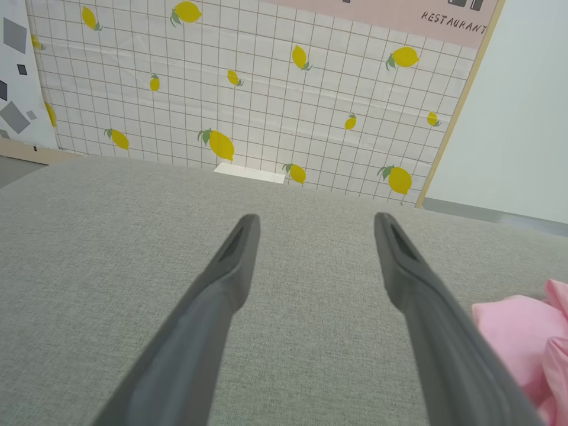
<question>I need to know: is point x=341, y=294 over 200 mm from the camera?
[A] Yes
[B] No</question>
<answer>A</answer>
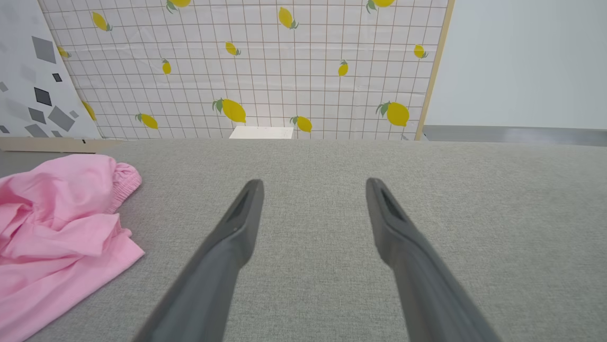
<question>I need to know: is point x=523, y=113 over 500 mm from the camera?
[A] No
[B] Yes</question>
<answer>B</answer>
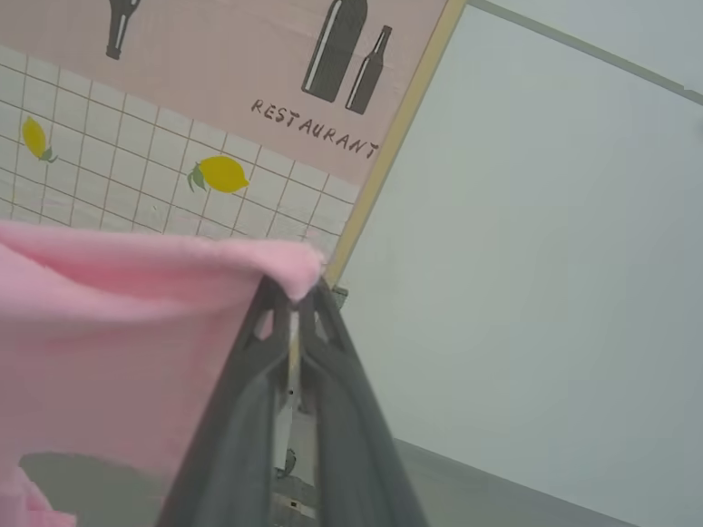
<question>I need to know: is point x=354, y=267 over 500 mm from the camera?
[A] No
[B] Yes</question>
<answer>B</answer>
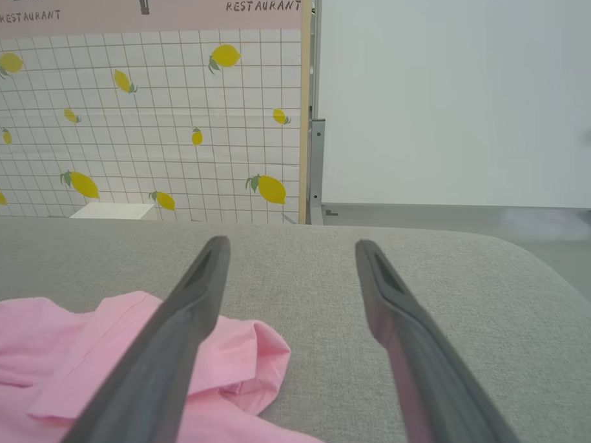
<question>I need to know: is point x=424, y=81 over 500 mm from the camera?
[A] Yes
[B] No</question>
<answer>A</answer>
